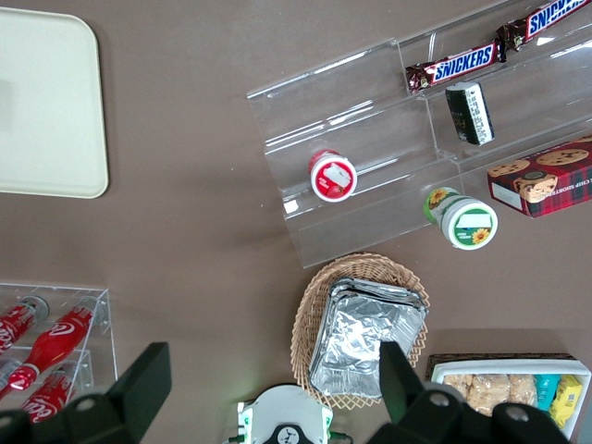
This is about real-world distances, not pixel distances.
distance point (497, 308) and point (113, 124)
about 72.2 cm

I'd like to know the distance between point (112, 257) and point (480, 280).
about 64.0 cm

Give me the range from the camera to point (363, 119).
about 56.0 cm

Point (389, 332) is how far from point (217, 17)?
about 53.0 cm

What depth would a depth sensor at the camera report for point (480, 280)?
about 65.8 cm

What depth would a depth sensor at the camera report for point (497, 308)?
about 67.8 cm

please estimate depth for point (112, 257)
about 62.0 cm

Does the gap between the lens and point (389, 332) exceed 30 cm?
yes

